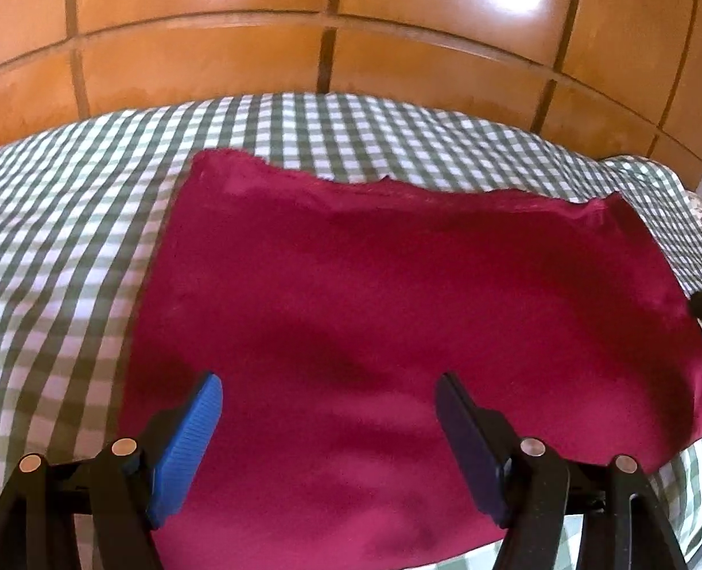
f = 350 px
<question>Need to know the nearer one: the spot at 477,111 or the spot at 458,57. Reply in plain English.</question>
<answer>Pretty sure it's the spot at 458,57.</answer>
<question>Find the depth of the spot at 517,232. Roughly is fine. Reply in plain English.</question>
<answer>Estimated at 240 millimeters.</answer>
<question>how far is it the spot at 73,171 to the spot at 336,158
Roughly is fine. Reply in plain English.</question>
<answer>I get 297 millimeters.</answer>
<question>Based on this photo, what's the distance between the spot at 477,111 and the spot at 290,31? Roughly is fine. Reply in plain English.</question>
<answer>Just about 317 millimeters.</answer>
